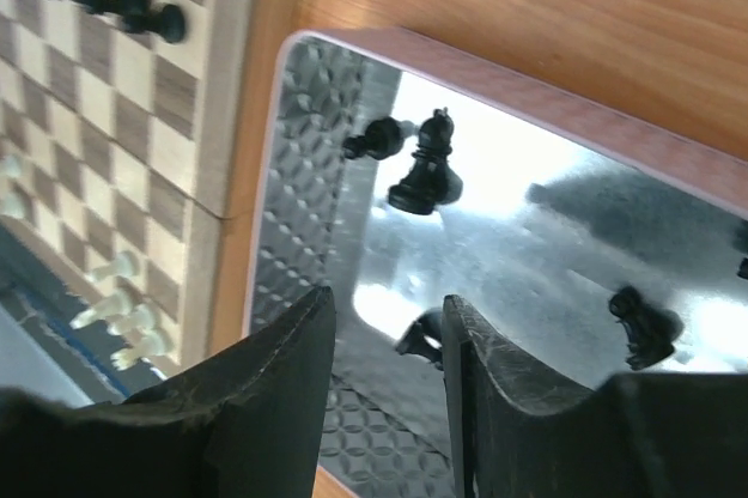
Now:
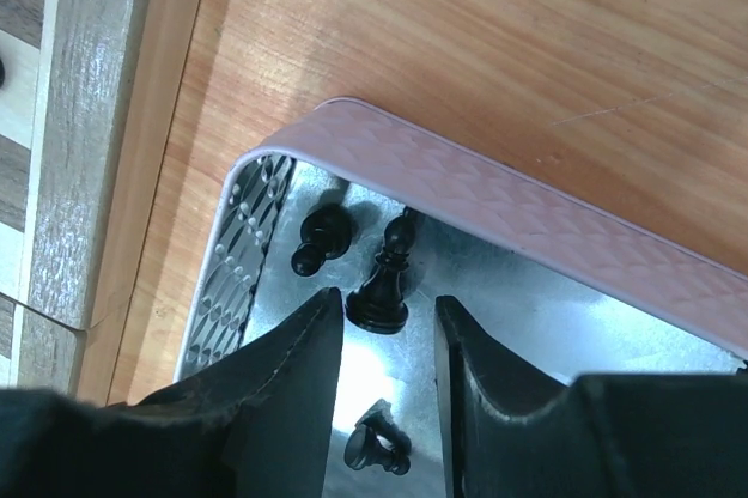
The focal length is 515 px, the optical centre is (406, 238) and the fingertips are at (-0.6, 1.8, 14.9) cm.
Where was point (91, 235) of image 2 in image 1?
[229, 138]
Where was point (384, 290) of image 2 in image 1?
[418, 177]
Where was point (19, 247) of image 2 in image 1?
[192, 154]
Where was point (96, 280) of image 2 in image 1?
[231, 178]
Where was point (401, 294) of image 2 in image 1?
[432, 183]
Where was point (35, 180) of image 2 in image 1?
[200, 101]
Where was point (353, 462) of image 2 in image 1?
[401, 348]
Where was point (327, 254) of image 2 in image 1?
[374, 152]
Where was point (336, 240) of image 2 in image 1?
[384, 141]
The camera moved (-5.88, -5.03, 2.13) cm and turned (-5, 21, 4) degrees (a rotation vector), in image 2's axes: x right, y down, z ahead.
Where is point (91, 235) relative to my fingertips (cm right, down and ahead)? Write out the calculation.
Same point in image 1: (229, 138)
Lens distortion: small
Corrected for the turn = (229, 138) rotated by (5, -21, -4) degrees = (-45, 84)
Shift in y = 84 - 235 = -151 px
Pixels from centre = 84 - 238 = -154 px
Depth = (focal length × move down - pixels from centre × move ahead) / shift = (515 × (-5.03) - (-154) × 2.13) / (-151) = (-2590.45 - (-328.02)) / (-151) = -2262.43 / (-151) = 15.0 cm
Right of the camera = (x - centre x) × depth / focal length = (91 - 406) × 15.0 / 515 = -9.2 cm
Down from the camera = (y - centre y) × depth / focal length = (235 - 238) × 15.0 / 515 = -0.1 cm
From the fingertips = (right, down, depth) - fingertips = (-9.2, -0.1, 15.0) - (-0.6, 1.8, 14.9) = (-8.6, -1.9, 0.1) cm
Between the fingers? no
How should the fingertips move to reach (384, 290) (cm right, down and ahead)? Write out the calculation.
Same point in image 1: (418, 177)
Lens distortion: small
Corrected for the turn = (418, 177) rotated by (5, -21, -4) degrees = (214, 131)
Shift in x = 214 - 384 = -170 px
Pixels from centre = 214 - 406 = -192 px
Depth = (focal length × move right - pixels from centre × move ahead) / shift = (515 × (-5.88) - (-192) × 2.13) / (-170) = (-3028.2 - (-408.96)) / (-170) = -2619.24 / (-170) = 15.4 cm
Right of the camera = (x - centre x) × depth / focal length = (384 - 406) × 15.4 / 515 = -0.7 cm
Down from the camera = (y - centre y) × depth / focal length = (290 - 238) × 15.4 / 515 = 1.6 cm
From the fingertips = (right, down, depth) - fingertips = (-0.7, 1.6, 15.4) - (-0.6, 1.8, 14.9) = (-0.1, -0.2, 0.5) cm
Between the fingers? maybe
